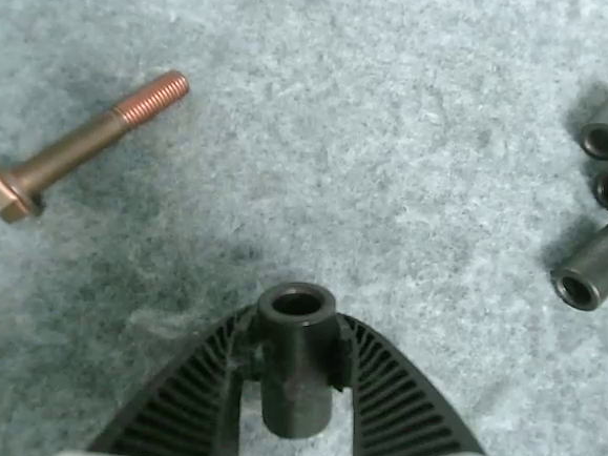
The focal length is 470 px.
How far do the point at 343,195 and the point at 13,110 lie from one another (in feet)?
0.378

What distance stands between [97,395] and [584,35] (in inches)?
9.75

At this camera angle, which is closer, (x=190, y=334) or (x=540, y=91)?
(x=190, y=334)

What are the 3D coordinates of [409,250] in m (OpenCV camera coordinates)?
(0.037, 0.008, 0.163)

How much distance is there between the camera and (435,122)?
0.612ft

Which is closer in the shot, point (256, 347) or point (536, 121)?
point (256, 347)

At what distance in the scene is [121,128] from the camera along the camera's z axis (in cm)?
16.1

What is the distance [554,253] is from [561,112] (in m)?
0.066

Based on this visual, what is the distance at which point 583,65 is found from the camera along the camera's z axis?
0.691ft

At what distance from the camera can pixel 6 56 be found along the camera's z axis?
0.171 m

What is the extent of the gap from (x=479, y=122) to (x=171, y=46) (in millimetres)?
124

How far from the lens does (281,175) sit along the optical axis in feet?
0.549

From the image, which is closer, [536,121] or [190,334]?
[190,334]

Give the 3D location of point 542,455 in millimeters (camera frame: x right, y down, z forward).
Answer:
(74, 70, 143)

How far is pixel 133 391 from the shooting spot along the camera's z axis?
0.446 ft

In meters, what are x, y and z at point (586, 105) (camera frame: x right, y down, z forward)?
(0.122, -0.053, 0.202)

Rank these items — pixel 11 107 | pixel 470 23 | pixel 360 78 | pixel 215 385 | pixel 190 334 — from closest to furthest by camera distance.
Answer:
pixel 215 385
pixel 190 334
pixel 11 107
pixel 360 78
pixel 470 23

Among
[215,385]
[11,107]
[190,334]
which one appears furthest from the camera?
[11,107]

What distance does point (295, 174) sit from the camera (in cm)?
16.9

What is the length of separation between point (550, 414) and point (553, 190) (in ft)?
0.275

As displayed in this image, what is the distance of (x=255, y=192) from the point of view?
16.4cm

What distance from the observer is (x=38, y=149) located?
16.0 centimetres
